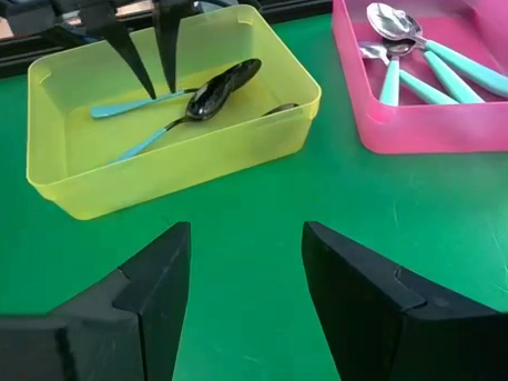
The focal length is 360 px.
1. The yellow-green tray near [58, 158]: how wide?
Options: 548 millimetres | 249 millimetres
249 millimetres
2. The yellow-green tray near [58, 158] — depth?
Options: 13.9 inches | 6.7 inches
13.9 inches
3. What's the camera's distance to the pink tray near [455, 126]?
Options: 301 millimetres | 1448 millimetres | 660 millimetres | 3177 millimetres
301 millimetres
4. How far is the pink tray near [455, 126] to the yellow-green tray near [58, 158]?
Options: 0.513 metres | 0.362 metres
0.362 metres
